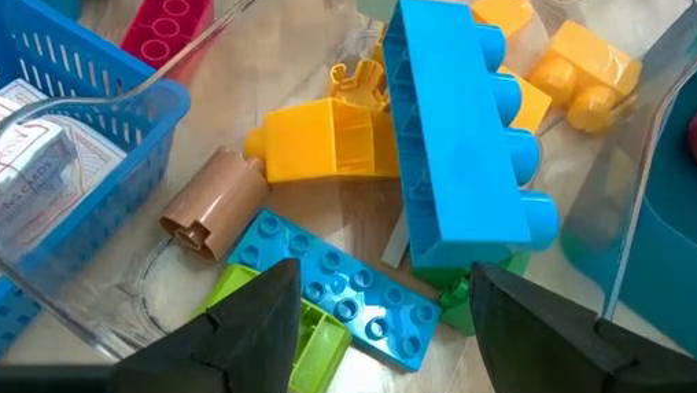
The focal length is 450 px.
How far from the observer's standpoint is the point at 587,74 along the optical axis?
0.283 meters

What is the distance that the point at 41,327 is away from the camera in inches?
6.95

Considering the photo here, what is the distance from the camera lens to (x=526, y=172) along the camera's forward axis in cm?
19.6

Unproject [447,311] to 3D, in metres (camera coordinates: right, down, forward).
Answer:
(0.046, 0.054, 0.208)

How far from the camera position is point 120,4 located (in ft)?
0.846

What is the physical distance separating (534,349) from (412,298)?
0.132 meters

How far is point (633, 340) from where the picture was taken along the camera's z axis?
0.066 meters

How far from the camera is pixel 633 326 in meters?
0.244

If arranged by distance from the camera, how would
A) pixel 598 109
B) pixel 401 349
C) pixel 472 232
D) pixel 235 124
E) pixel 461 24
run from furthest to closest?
pixel 598 109
pixel 235 124
pixel 461 24
pixel 401 349
pixel 472 232

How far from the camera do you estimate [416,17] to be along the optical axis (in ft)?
0.705

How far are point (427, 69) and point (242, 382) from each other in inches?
6.63

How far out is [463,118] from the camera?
192 millimetres

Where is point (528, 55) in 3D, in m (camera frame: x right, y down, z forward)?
(0.130, -0.101, 0.323)

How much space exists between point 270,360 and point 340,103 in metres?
0.143

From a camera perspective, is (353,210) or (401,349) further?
(353,210)

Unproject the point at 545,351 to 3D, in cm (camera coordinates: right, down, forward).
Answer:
(3.2, 2.5, 7.3)

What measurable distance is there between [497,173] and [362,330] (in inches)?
3.46

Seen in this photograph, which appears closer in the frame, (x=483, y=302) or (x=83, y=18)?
(x=483, y=302)

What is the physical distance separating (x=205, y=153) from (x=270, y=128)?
4.4 cm

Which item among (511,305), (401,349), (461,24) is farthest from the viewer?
(461,24)

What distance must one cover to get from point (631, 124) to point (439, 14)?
14.0cm

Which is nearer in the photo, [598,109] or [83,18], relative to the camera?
[83,18]

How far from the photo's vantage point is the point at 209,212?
18.2 cm
